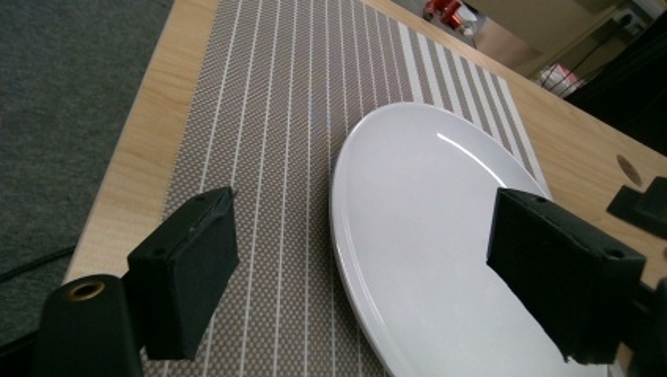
> The surface at (611,336) is how far from the camera (centimeters)? Round it. Tell me briefly.
Looks like 7 cm.
> How far does the camera sit from the surface at (99,36) (centimeters)? Round it. Tell me briefly.
It's 91 cm away.
> how much further is the surface at (46,80) than the surface at (373,38) from the cam
I need it in centimeters. Round it. Tell me briefly.
51 cm.
> Is it the surface at (115,165) or the surface at (463,200) that's farther from the camera? Tell me briefly.
The surface at (463,200) lies farther out.
> distance the surface at (99,36) and the surface at (373,38)
I need it in centimeters. Round it. Tell me briefly.
It comes to 96 cm.
> The surface at (260,292) is how far from the camera (centimeters)? Round it. Tell me briefly.
It's about 14 cm away.
